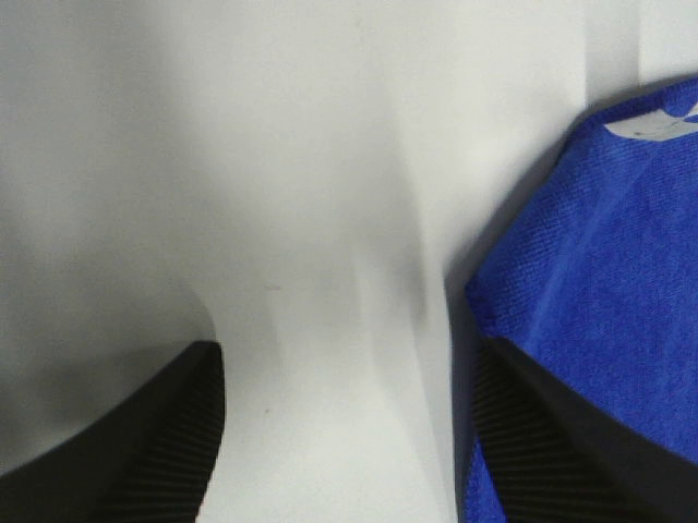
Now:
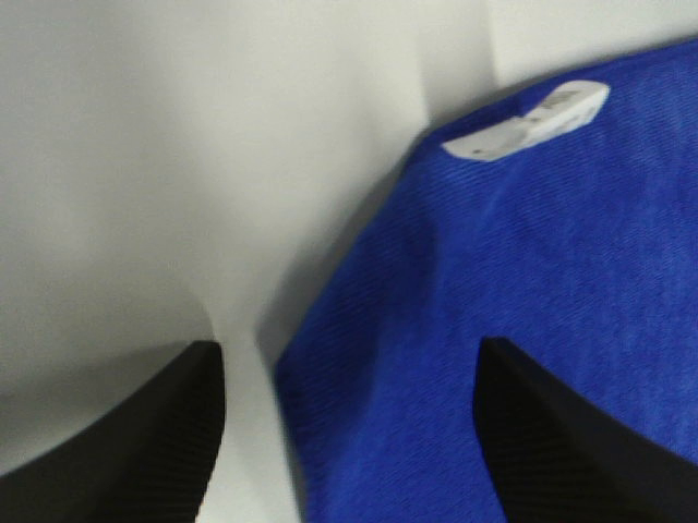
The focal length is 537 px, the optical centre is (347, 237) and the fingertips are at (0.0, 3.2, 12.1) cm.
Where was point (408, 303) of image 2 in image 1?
[569, 256]
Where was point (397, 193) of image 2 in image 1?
[569, 162]
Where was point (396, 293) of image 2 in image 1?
[564, 246]
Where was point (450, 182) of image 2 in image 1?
[613, 157]
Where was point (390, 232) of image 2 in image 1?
[567, 193]
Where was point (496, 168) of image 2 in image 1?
[644, 151]
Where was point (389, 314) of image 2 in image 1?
[559, 262]
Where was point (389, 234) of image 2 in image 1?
[566, 195]
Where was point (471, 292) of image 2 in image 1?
[602, 259]
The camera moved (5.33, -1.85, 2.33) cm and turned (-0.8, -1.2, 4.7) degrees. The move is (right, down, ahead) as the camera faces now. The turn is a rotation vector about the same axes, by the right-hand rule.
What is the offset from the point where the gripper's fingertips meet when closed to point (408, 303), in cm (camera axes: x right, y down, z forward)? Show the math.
Same point in image 1: (569, 256)
Lens distortion: small
With the camera's turn undone = (569, 256) rotated by (0.8, 1.2, -4.7) degrees = (583, 230)
Disparity in x = 583 - 408 = 175 px
Pixels from centre = 583 - 347 = 236 px
Depth = (focal length * move right - pixels from centre * move ahead) / disparity = (537 * 5.33 - 236 * 2.33) / 175 = (2862.21 - 549.88) / 175 = 2312.33 / 175 = 13.2 cm
Right of the camera = (x - centre x) * depth / focal length = (408 - 347) * 13.2 / 537 = 1.5 cm
Down from the camera = (y - centre y) * depth / focal length = (303 - 237) * 13.2 / 537 = 1.6 cm
From the fingertips = (right, down, depth) - fingertips = (1.5, 1.6, 13.2) - (0.0, 3.2, 12.1) = (1.5, -1.6, 1.1) cm
Between the fingers? no
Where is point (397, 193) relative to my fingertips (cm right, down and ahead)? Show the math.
Same point in image 1: (569, 162)
Lens distortion: small
With the camera's turn undone = (569, 162) rotated by (0.8, 1.2, -4.7) degrees = (575, 135)
Disparity in x = 575 - 397 = 178 px
Pixels from centre = 575 - 347 = 228 px
Depth = (focal length * move right - pixels from centre * move ahead) / disparity = (537 * 5.33 - 228 * 2.33) / 178 = (2862.21 - 531.24) / 178 = 2330.97 / 178 = 13.1 cm
Right of the camera = (x - centre x) * depth / focal length = (397 - 347) * 13.1 / 537 = 1.2 cm
Down from the camera = (y - centre y) * depth / focal length = (193 - 237) * 13.1 / 537 = -1.1 cm
From the fingertips = (right, down, depth) - fingertips = (1.2, -1.1, 13.1) - (0.0, 3.2, 12.1) = (1.2, -4.3, 1.0) cm
Between the fingers? no
